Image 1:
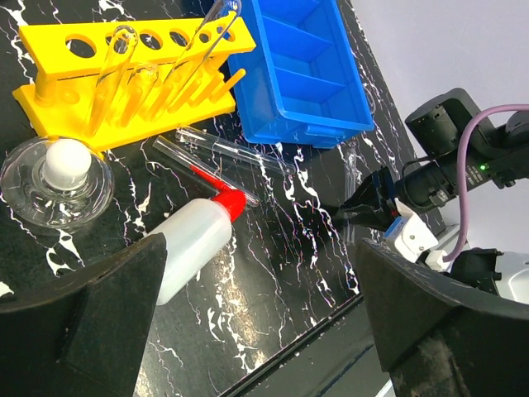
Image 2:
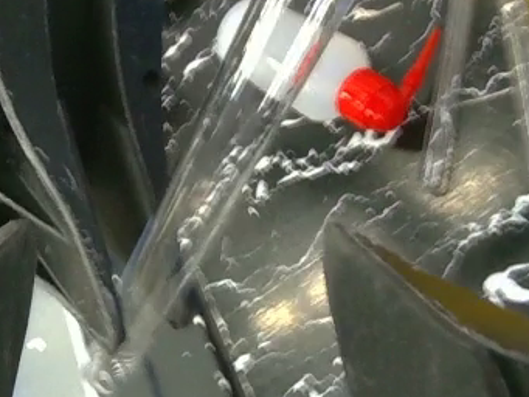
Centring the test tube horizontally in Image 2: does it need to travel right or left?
left
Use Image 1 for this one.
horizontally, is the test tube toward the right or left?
left
